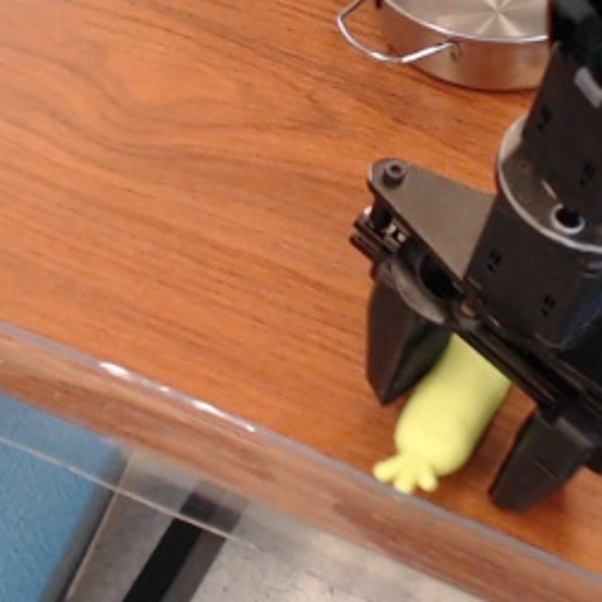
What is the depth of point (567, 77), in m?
0.295
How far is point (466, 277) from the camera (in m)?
0.348
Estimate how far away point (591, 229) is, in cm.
30.5
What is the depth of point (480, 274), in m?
0.342
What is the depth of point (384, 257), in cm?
37.7
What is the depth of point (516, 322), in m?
0.341
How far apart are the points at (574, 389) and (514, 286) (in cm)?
3.7
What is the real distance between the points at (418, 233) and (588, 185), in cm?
6.8
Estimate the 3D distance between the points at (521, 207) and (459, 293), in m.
0.067
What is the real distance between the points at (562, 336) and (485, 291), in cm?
2.2
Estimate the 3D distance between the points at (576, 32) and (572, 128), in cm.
2.0
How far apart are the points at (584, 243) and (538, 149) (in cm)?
2.3
